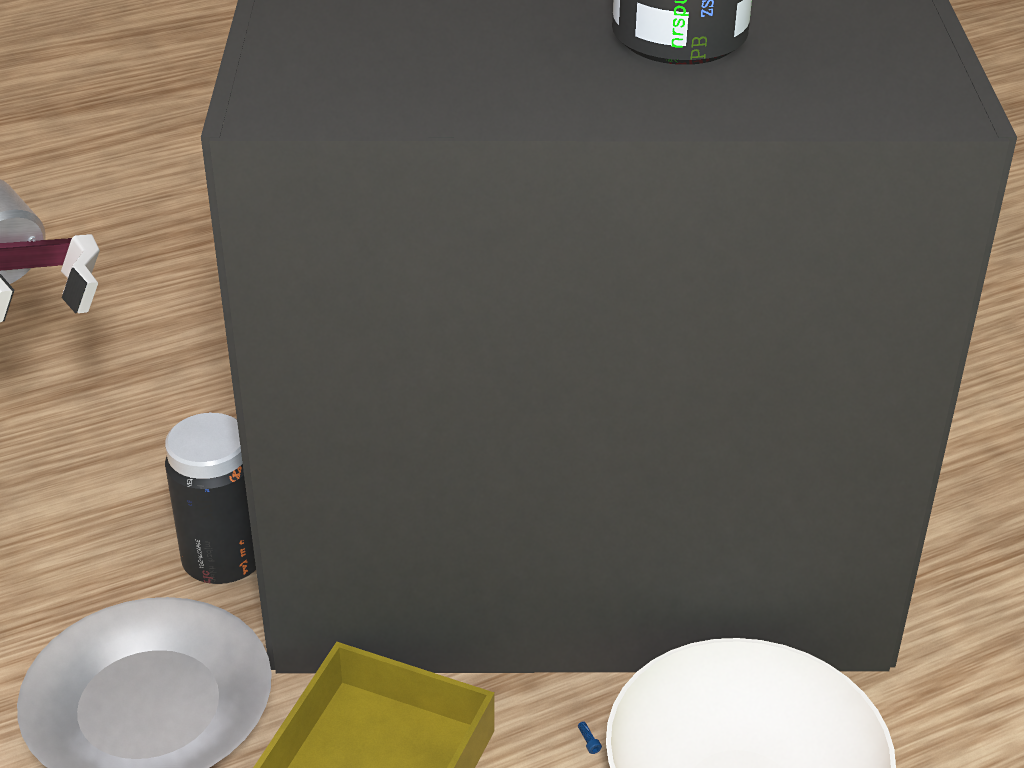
Operator: the surface at x=191, y=107 further from lens than the plate located at x=145, y=688
1) Yes
2) No
Robot: 1) Yes
Operator: the surface at x=549, y=30 further from lens than the jar located at x=210, y=498
1) Yes
2) No
Robot: 2) No
Operator: the bolt located at x=589, y=738 further from lens than the surface at x=229, y=7
1) No
2) Yes
Robot: 1) No
Operator: Where along the depth axis is the surface at x=878, y=611, counting from the camera?
1) 102.3 inches
2) 65.4 inches
3) 41.8 inches
Robot: 3) 41.8 inches
Operator: Work out how far the surface at x=835, y=9 is from the camera's viewpoint.
1) 37.8 inches
2) 89.0 inches
3) 58.0 inches
Robot: 1) 37.8 inches
Operator: How far does the camera sit from the surface at x=518, y=386?
1) 75.5 inches
2) 154.1 inches
3) 37.0 inches
Robot: 3) 37.0 inches
Operator: Compute the norm of the vector from the plate located at x=145, y=688 to the jar located at x=210, y=498.
1) 5.2 inches
2) 3.1 inches
3) 1.8 inches
Robot: 1) 5.2 inches
Operator: the depth at the surface at x=60, y=717?
1) 41.4 inches
2) 4.1 inches
3) 8.8 inches
4) 19.1 inches
Robot: 1) 41.4 inches
